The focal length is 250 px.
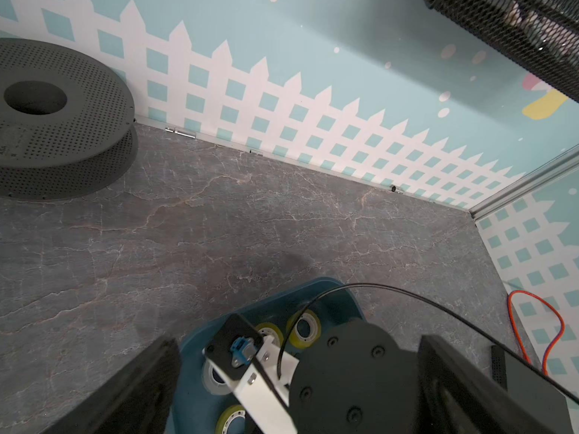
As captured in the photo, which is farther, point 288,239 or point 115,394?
point 288,239

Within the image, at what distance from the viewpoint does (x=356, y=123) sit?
497 mm

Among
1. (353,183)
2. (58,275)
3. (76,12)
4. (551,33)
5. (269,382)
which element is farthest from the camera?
(353,183)

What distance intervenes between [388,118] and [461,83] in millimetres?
130

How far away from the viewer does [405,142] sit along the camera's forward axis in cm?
54.6

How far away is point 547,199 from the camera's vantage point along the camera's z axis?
0.635m

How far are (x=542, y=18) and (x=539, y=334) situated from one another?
0.717 meters

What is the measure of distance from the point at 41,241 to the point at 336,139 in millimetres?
486

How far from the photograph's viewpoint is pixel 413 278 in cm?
51.5

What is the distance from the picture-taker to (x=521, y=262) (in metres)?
0.674

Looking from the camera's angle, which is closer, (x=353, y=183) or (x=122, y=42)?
(x=122, y=42)

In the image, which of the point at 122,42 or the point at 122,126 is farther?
the point at 122,42

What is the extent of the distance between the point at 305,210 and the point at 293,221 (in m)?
0.038

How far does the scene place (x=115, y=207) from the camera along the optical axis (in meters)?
0.346

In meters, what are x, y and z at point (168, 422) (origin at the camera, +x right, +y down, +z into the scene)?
(-0.106, 0.168, 0.227)

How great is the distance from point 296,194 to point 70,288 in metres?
0.349

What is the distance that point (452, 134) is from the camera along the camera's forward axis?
1.751 ft

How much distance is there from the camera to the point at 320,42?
0.372 metres

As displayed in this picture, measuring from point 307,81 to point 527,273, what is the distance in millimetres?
741

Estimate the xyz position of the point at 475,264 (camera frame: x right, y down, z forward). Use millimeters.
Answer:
(471, 111, 628)

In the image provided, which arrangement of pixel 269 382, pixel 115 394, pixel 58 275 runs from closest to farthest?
pixel 115 394, pixel 269 382, pixel 58 275

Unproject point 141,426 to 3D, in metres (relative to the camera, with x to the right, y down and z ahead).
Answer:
(-0.046, 0.061, 0.081)

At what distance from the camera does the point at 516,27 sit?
0.718 feet
